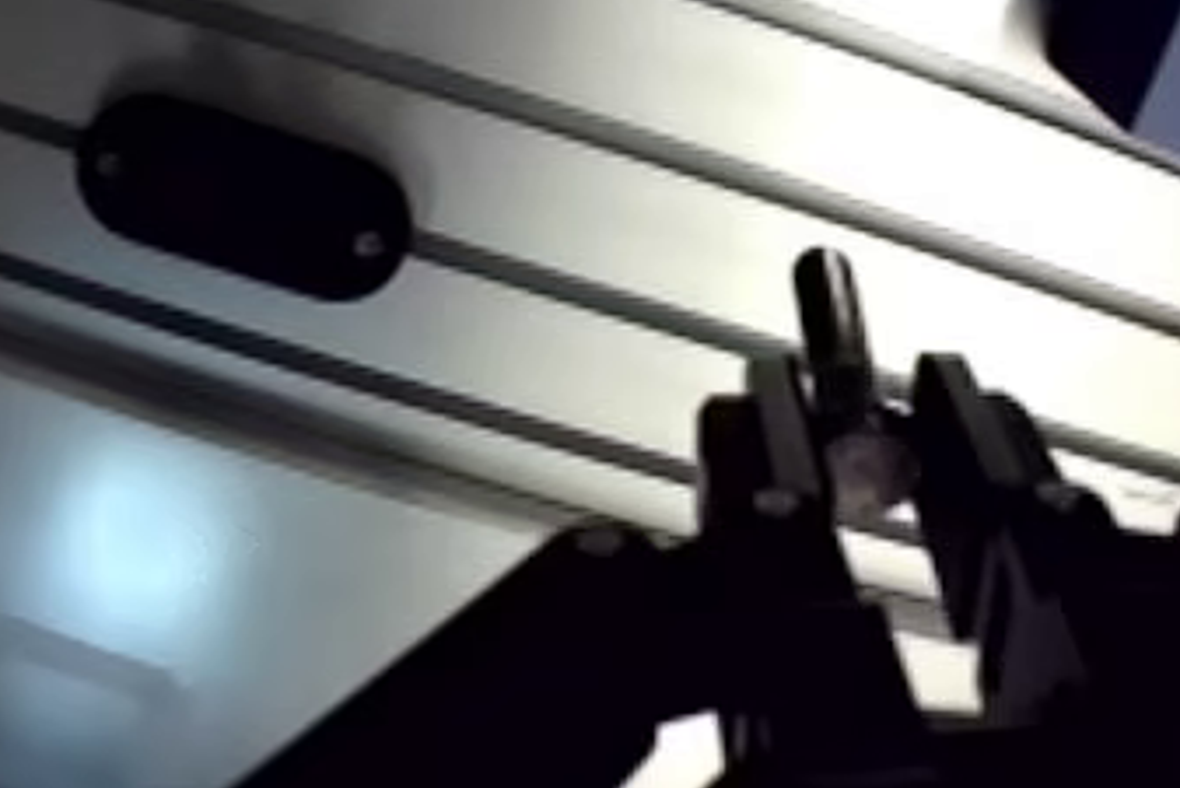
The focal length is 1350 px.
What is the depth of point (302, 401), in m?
0.422
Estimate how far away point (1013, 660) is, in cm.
13.1
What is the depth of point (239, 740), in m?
0.467
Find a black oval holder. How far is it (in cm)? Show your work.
Pixel: (239, 197)
Edges: (220, 269), (265, 129)
Size in the image = sqrt((265 - 220)**2 + (269 - 129)**2) = 147 px
Real size ~ 4.3 cm
Depth = focal length * real size / size in the image = 1350 * 4.3 / 147 = 39.5 cm
